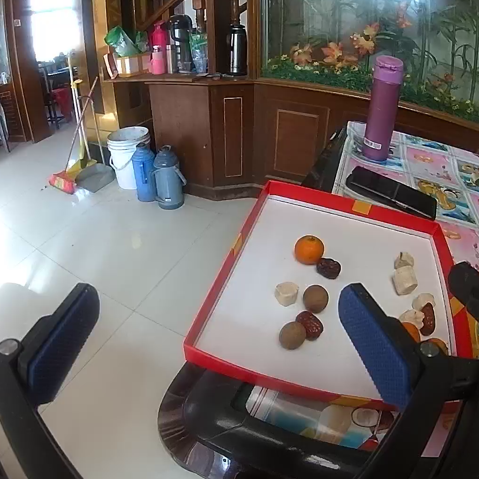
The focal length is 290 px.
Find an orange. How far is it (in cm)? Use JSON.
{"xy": [310, 250], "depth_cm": 28.1}
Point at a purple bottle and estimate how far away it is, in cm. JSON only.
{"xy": [388, 67], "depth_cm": 44.1}
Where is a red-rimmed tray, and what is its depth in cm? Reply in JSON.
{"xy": [231, 339], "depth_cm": 22.4}
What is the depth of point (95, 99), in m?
1.913
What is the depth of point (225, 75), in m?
1.519
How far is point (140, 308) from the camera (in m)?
1.137
